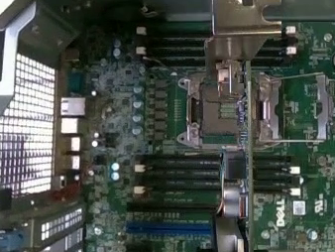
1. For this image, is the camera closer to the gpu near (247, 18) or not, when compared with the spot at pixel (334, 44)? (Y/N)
Y
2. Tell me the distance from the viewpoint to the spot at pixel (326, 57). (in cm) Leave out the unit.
37.1
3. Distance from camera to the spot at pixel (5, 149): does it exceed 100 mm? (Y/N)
Y
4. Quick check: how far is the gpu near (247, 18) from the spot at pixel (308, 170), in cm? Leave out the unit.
27.6
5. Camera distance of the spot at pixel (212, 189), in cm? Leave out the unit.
38.3
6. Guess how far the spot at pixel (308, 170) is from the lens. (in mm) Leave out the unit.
367
